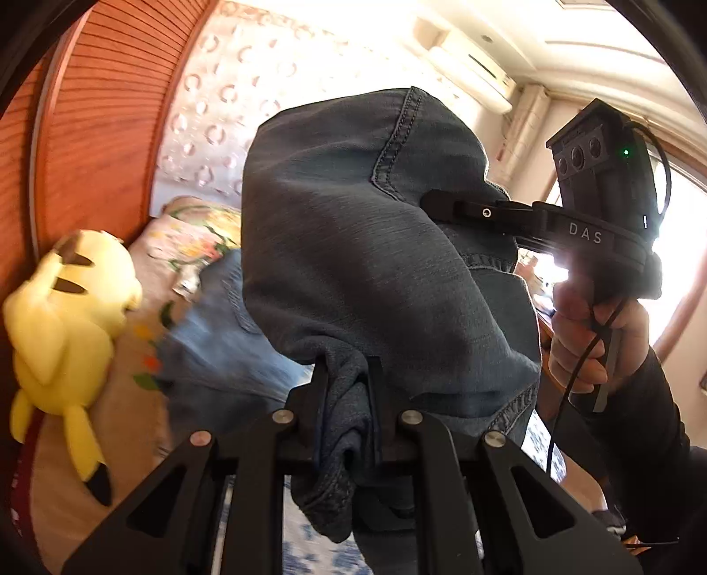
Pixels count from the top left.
farther from camera: point <413, 166> than point <352, 311>? (yes/no)
yes

Point <490, 232>: more than 8 centimetres from the lens or not? (yes/no)
yes

Need the camera-distance difference: point <133, 169> minus point <341, 329>. (Unit: cm) Digits only.
53.0

How far away from the viewer does point <141, 332> sit in cm? Digits only.
46.6

What's the depth to point <550, 393> in cm? Digits only.
122.1

Let me check the distance from point <133, 169> to point <352, 311>. (Unit: cm) Digits only.
103.2

